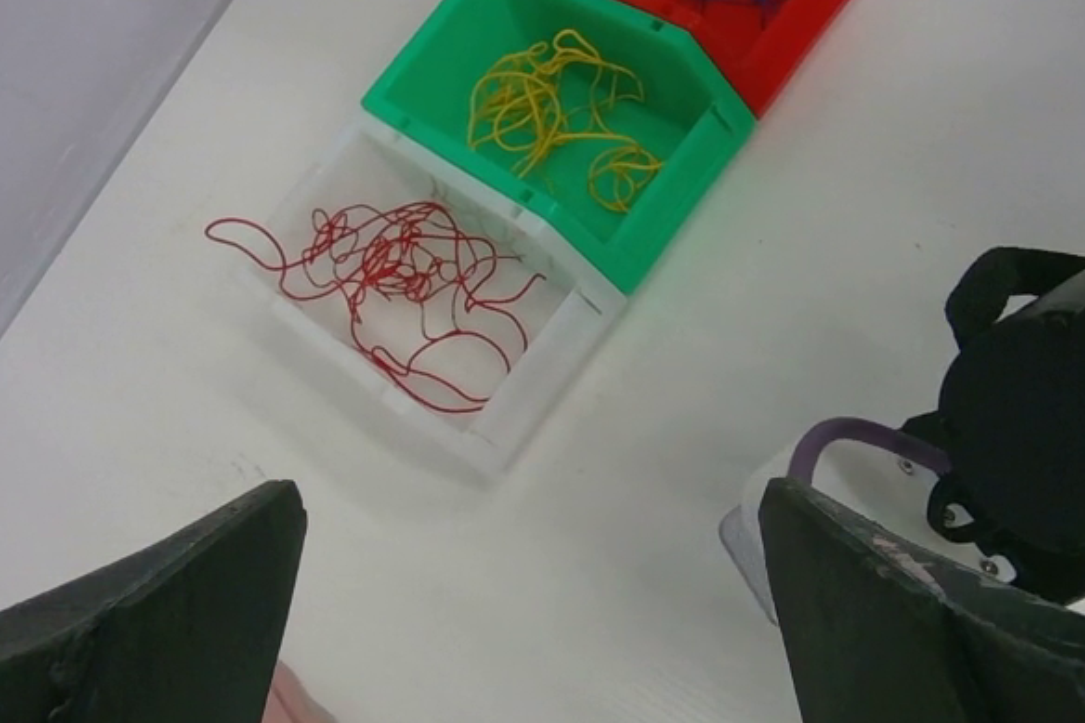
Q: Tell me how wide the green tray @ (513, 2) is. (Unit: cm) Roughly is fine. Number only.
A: 12
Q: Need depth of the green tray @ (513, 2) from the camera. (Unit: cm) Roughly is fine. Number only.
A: 47
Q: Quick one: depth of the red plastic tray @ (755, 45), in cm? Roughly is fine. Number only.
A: 43
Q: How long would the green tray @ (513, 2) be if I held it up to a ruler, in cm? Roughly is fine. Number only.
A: 18
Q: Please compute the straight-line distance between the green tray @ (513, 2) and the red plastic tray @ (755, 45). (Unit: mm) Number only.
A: 142
